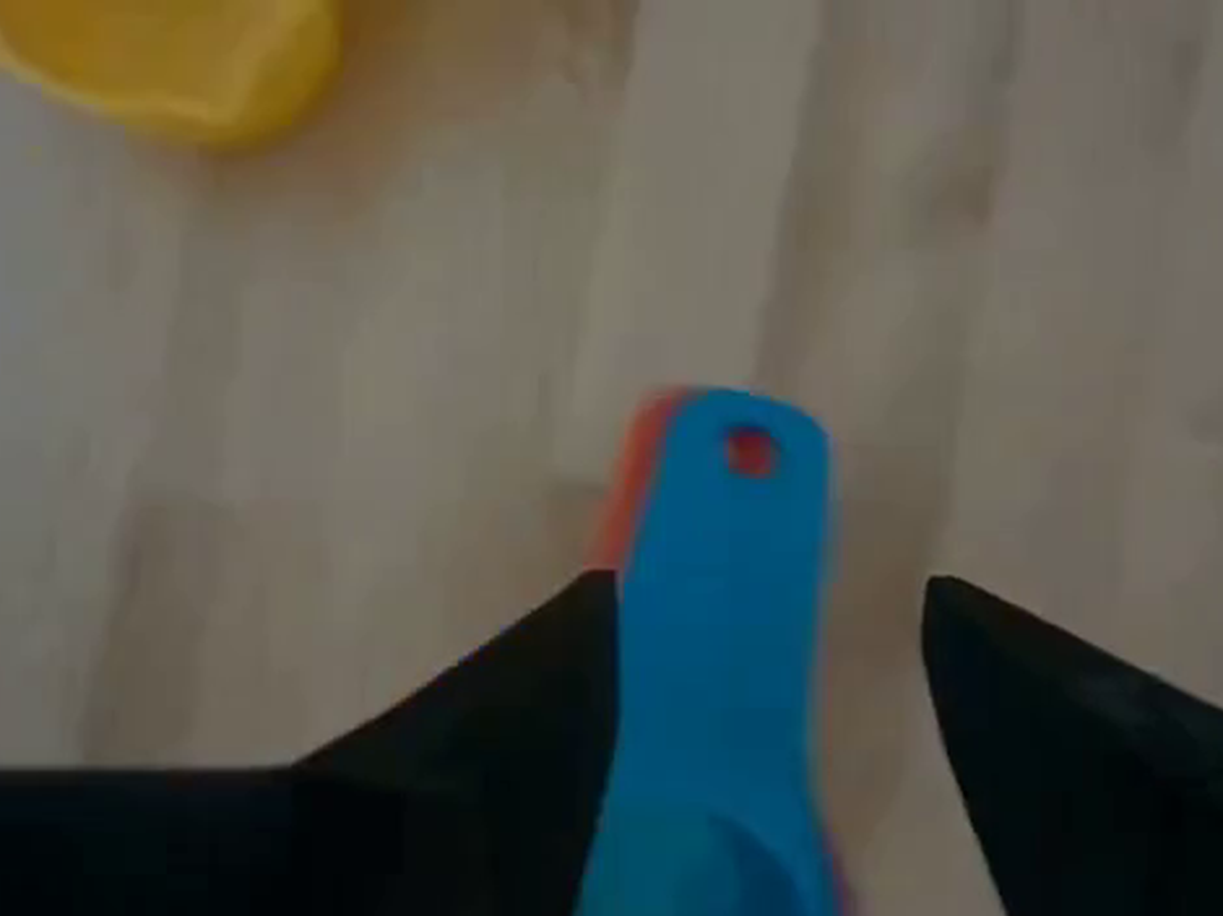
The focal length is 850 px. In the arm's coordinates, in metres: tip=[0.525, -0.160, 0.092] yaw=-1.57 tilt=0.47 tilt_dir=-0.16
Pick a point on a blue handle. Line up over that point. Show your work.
Blue handle: at (722, 599)
Where the gripper would land: (765, 614)
Error right in the picture ~ -0.007 m
Error up in the picture ~ 0.002 m
Picture right, in the arm's axes = (cos(yaw), sin(yaw)) = (cos(-1.57), sin(-1.57)) = (0.001, -1.000)
Picture up, in the arm's axes = (-sin(yaw), cos(yaw)) = (1.000, 0.001)
Move = error right * picture right + error up * picture up = -0.007 * (0.001, -1.000) + 0.002 * (1.000, 0.001) = (0.002, 0.007) m
Target = tip + move = (0.525, -0.160) + (0.002, 0.007) = (0.527, -0.153) m
Distance to move = sqrt(0.002**2 + 0.007**2) = 0.007 m
Lined up before moving (within 0.02 m)? 0.007 < 0.02, so yes
